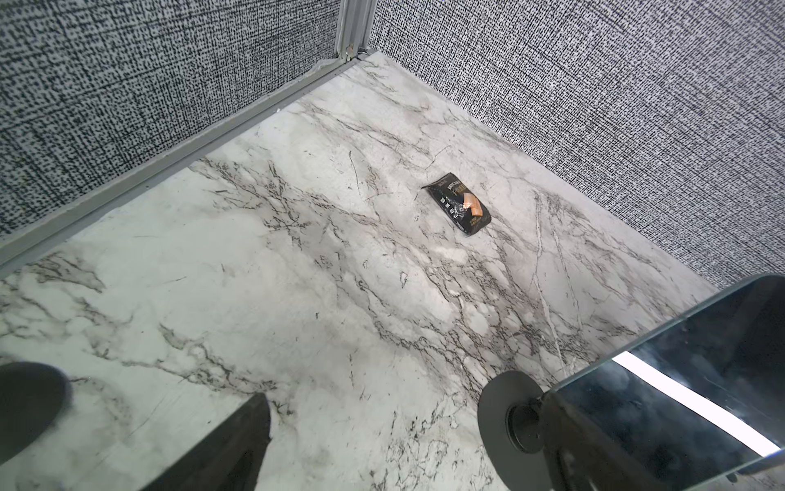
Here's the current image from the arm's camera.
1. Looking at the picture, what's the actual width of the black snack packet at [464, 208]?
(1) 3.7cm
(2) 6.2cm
(1)
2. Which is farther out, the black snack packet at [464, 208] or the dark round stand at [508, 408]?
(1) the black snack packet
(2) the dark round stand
(1)
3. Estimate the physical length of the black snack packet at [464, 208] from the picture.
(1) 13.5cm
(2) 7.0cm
(2)
